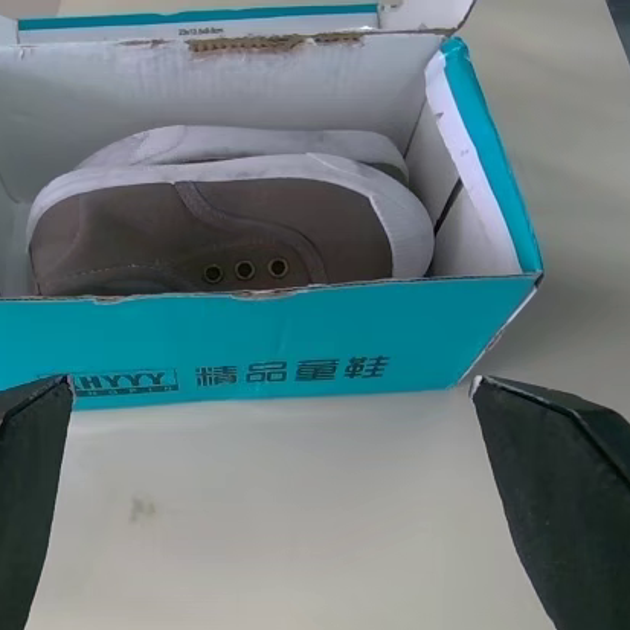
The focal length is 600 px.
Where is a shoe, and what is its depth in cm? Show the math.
Position in the image: (272, 221)
Endpoints: (28, 239), (426, 212)
Apparent size = √((426 - 28)² + (239 - 212)²) = 399 px
Actual size ≈ 14.4 cm
Distance = focal length × actual size / apparent size = 600 × 14.4 / 399 = 21.7 cm
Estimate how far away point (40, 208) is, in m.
0.21
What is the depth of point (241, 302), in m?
0.17
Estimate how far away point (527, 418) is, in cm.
8.8
